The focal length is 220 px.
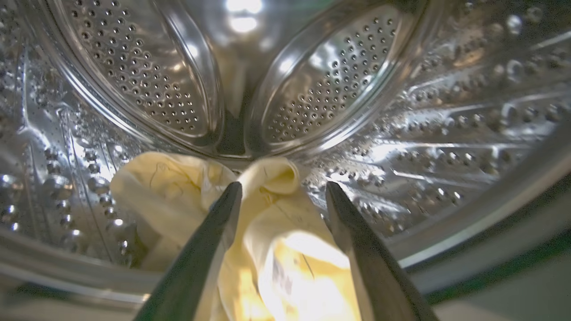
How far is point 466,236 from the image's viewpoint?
0.14 metres

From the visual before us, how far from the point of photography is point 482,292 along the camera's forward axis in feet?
0.38

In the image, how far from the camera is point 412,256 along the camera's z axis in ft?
0.51

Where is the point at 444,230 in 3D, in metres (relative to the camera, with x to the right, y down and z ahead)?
(0.111, 0.052, 0.148)

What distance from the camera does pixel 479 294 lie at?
0.380 feet

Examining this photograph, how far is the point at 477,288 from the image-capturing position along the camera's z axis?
0.12 meters

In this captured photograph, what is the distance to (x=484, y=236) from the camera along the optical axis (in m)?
0.13

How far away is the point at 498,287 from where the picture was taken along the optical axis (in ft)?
0.36

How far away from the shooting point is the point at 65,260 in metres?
0.14

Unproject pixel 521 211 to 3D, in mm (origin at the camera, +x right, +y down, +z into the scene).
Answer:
(130, 31, 114)

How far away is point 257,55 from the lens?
31.2cm

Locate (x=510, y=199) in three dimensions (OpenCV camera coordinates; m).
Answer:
(0.131, 0.026, 0.121)
